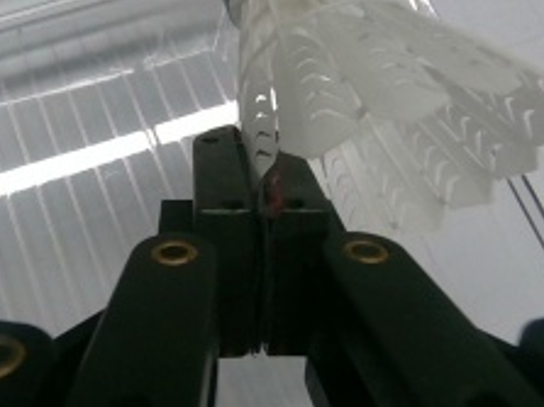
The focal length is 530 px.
**How much is the distance from the spot at pixel (186, 8) to the spot at pixel (3, 47)?
[a] 6.9 cm [b] 12.4 cm**
[a] 6.9 cm

**How much distance lies between the spot at pixel (120, 32) and the spot at pixel (47, 225), point to point?
[a] 4.6 cm [b] 7.6 cm [c] 2.8 cm**
[b] 7.6 cm

**In this photo, does the spot at pixel (252, 400) lie less than 30 cm from the point the shot was taken from?
[a] Yes [b] No**
[a] Yes

**How far are the spot at pixel (171, 169) and the spot at pixel (45, 147) from each other?
[a] 1.8 cm [b] 2.8 cm [c] 7.0 cm [d] 4.4 cm**
[d] 4.4 cm

**Estimate how far from the lens the spot at pixel (171, 169) is.
[a] 18.3 cm [b] 4.5 cm [c] 36.8 cm [d] 9.0 cm**
[a] 18.3 cm

**quick q: the spot at pixel (47, 225) farther from cam than the spot at pixel (186, 8)?
[a] Yes [b] No**
[b] No

